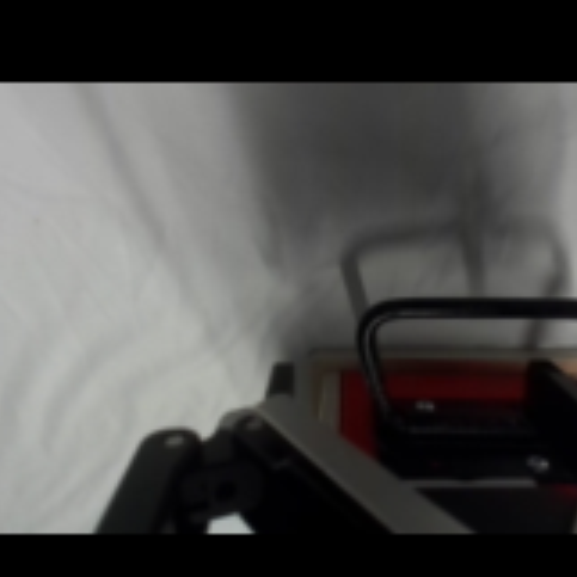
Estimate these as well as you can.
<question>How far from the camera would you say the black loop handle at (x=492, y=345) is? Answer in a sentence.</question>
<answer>Relative to the camera, the black loop handle at (x=492, y=345) sits at a depth of 21.9 centimetres.</answer>
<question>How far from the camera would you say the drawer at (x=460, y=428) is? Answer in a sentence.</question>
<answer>Relative to the camera, the drawer at (x=460, y=428) sits at a depth of 17.7 centimetres.</answer>
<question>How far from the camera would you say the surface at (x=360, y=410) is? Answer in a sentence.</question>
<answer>Relative to the camera, the surface at (x=360, y=410) sits at a depth of 20.0 centimetres.</answer>
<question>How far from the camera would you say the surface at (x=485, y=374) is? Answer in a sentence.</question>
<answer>Relative to the camera, the surface at (x=485, y=374) sits at a depth of 21.5 centimetres.</answer>
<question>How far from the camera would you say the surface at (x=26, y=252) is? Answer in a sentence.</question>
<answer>Relative to the camera, the surface at (x=26, y=252) sits at a depth of 22.2 centimetres.</answer>
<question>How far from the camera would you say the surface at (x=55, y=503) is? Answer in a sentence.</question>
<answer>Relative to the camera, the surface at (x=55, y=503) sits at a depth of 31.9 centimetres.</answer>
